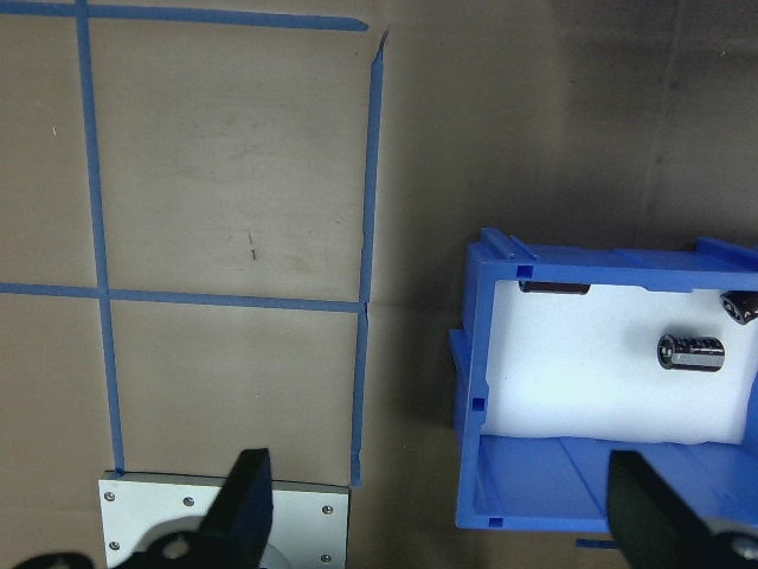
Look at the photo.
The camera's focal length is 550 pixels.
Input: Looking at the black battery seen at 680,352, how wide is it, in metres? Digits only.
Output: 0.027
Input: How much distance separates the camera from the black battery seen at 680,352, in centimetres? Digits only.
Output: 45.2
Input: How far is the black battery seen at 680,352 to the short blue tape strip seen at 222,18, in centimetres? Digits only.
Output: 46.1
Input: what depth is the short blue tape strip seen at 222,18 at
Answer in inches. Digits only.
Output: 17.2
